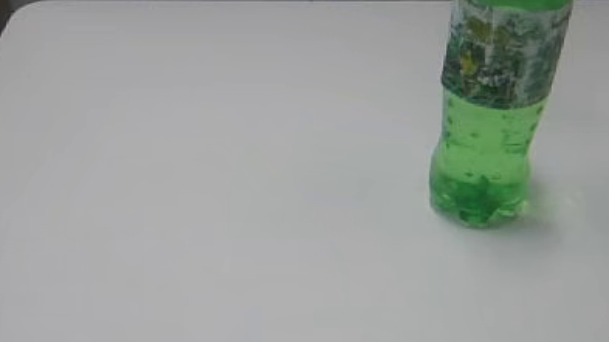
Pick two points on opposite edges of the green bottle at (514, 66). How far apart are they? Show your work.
True size ≈ 6.0 cm
Edge pixels: (447, 50), (553, 76)
Size in the image = √((553 - 447)² + (76 - 50)²) = 109 px
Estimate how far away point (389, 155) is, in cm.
55.6
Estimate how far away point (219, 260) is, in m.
0.477
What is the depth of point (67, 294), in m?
0.454
